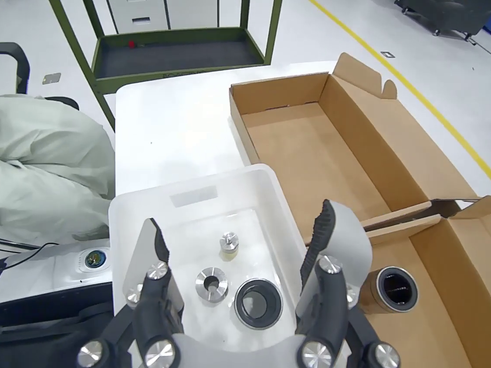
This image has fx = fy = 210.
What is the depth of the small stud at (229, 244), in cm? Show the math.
Physical span ~ 2.8 cm
Edges: (228, 232), (230, 253)
Span in the image = sqrt((230 - 228)**2 + (253 - 232)**2) = 21 px
Distance from the camera = focal length * physical span / span in the image = 210 * 2.8 / 21 = 28.0 cm
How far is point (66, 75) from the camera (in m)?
1.40
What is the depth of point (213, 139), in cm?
41.3
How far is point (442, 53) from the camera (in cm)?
203.8
